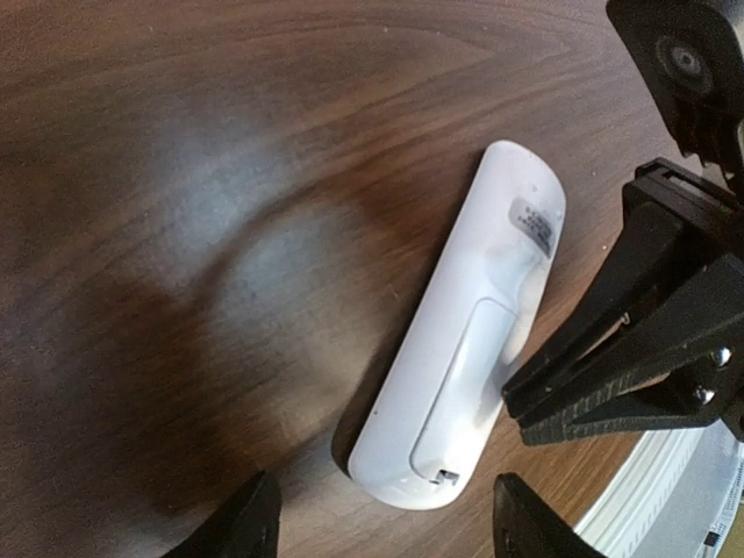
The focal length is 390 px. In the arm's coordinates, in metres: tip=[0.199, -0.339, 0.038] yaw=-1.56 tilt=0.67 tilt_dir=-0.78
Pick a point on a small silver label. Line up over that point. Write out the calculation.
Small silver label: at (526, 217)
Where the gripper would land: (347, 462)
Gap right in the picture ≈ 0.062 m
Gap up in the picture ≈ 0.080 m
Picture right, in the arm's axes = (cos(yaw), sin(yaw)) = (cos(-1.56), sin(-1.56)) = (0.011, -1.000)
Picture up, in the arm's axes = (-sin(yaw), cos(yaw)) = (1.000, 0.011)
Move = gap right · picture right + gap up · picture up = 0.062 · (0.011, -1.000) + 0.080 · (1.000, 0.011) = (0.081, -0.061) m
Goal = tip + move = (0.199, -0.339) + (0.081, -0.061) = (0.280, -0.400) m
Length of the move = √(0.081² + (-0.061)²) = 0.101 m
Lined up before the move (within 0.02 m)? 0.101 ≥ 0.02, so no
